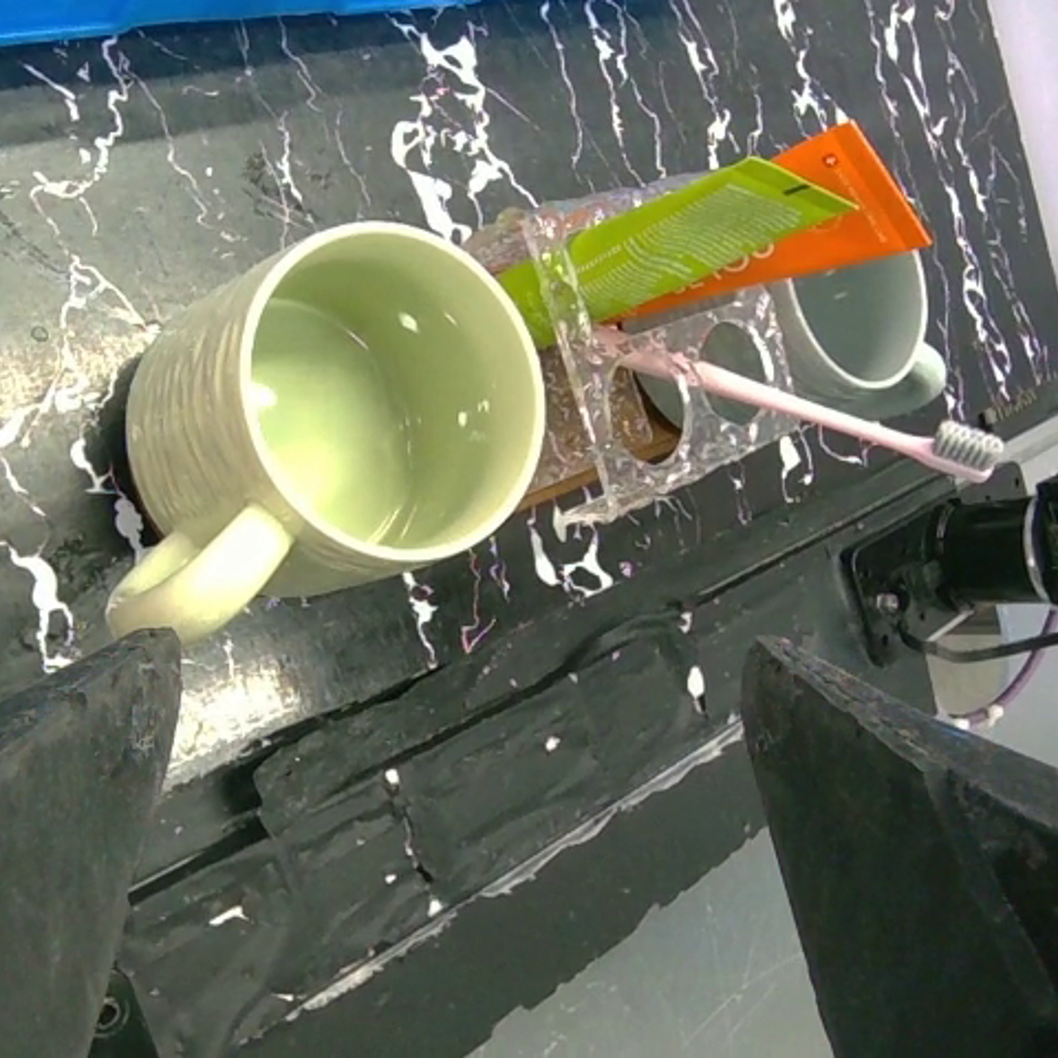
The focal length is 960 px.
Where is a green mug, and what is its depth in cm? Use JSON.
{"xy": [336, 419], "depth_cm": 32.5}
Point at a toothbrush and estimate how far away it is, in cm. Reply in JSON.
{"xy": [959, 452], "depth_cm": 30.3}
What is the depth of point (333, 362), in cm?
32.3
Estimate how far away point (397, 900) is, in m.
0.36
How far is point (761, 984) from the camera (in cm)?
46.6
